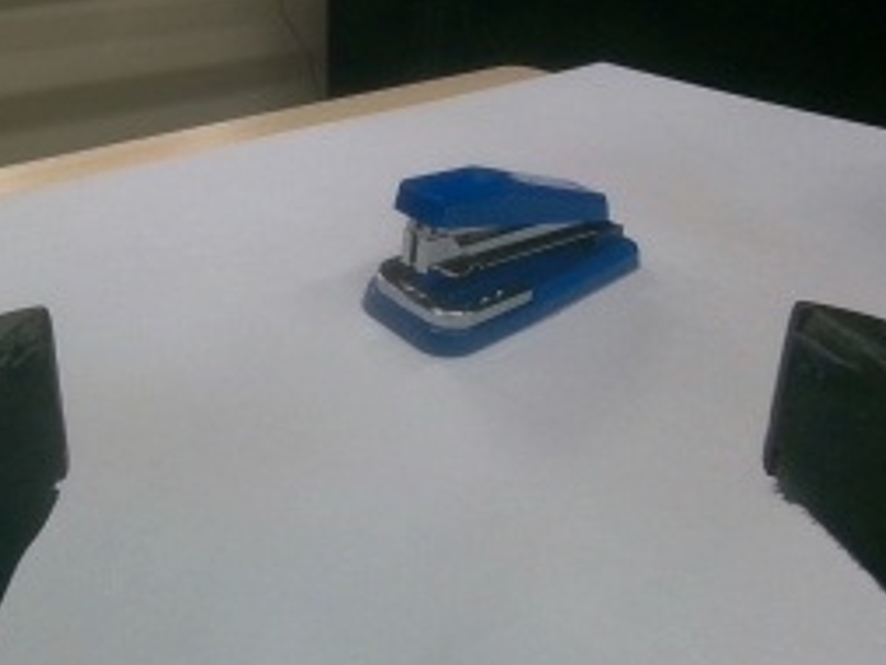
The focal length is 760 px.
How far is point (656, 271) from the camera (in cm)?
36.0
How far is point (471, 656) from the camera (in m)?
0.185
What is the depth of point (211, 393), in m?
0.273
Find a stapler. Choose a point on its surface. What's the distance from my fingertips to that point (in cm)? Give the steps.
Where the fingertips would meet: at (401, 337), depth ≈ 11.4 cm
Stapler: at (513, 243), depth ≈ 32.3 cm
Forward = object depth - fingertip depth = 32.3 - 11.4 = 20.9 cm
Right of the fingertips ≈ 6.5 cm
Down from the fingertips ≈ -2.6 cm
Straight-line distance = sqrt(forward^2 + right^2 + down^2) = sqrt(20.9^2 + 6.5^2 + (-2.6)^2) = 22.0 cm
